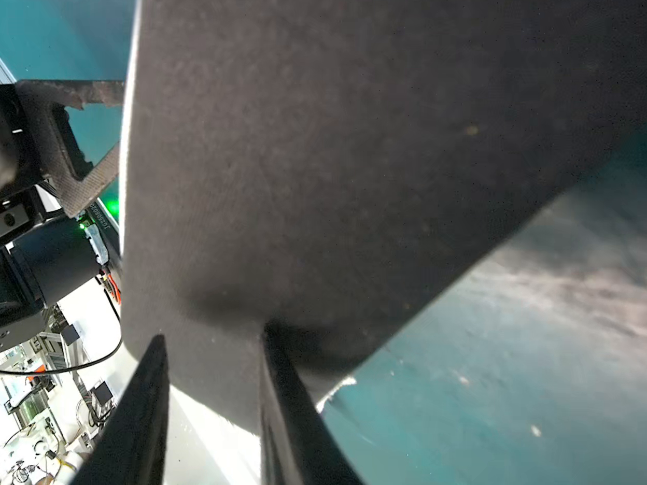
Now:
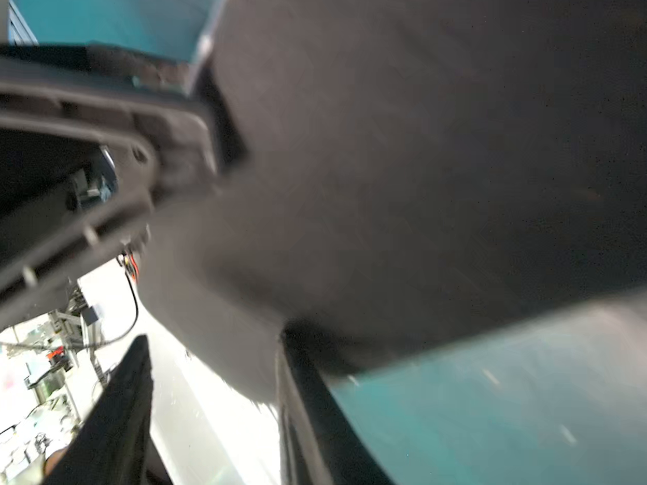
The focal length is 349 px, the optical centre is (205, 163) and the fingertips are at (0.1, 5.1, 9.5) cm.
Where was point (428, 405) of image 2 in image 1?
[405, 407]
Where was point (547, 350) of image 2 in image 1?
[510, 350]
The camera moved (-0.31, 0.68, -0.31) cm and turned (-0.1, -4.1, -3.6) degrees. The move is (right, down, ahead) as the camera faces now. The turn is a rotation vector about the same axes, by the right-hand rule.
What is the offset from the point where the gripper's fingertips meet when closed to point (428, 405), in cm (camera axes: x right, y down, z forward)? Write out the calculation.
Match in image 1: (405, 407)
Lens distortion: small
With the camera's turn undone = (405, 407) rotated by (0.1, 4.1, 3.6) degrees = (423, 430)
Shift in y = 430 - 405 = 25 px
Pixels from centre = 430 - 163 = 267 px
Depth = (focal length * move down - pixels from centre * move ahead) / shift = (349 * 0.68 - 267 * (-0.31)) / 25 = (237.32 - (-82.77)) / 25 = 320.09 / 25 = 12.8 cm
Right of the camera: about 8.2 cm
Down from the camera: about 8.3 cm
From the fingertips = (right, down, depth) - fingertips = (8.2, 8.3, 12.8) - (0.1, 5.1, 9.5) = (8.1, 3.2, 3.3) cm
Would closing now pinch that exact spot? no
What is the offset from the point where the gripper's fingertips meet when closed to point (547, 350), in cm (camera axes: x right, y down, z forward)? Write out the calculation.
Match in image 1: (510, 350)
Lens distortion: small
With the camera's turn undone = (510, 350) rotated by (0.1, 4.1, 3.6) degrees = (543, 383)
Shift in y = 383 - 350 = 33 px
Pixels from centre = 383 - 163 = 220 px
Depth = (focal length * move down - pixels from centre * move ahead) / shift = (349 * 0.68 - 220 * (-0.31)) / 33 = (237.32 - (-68.2)) / 33 = 305.52 / 33 = 9.3 cm
Right of the camera: about 9.2 cm
Down from the camera: about 4.6 cm
From the fingertips = (right, down, depth) - fingertips = (9.2, 4.6, 9.3) - (0.1, 5.1, 9.5) = (9.1, -0.5, -0.2) cm
Would closing now pinch that exact spot? no
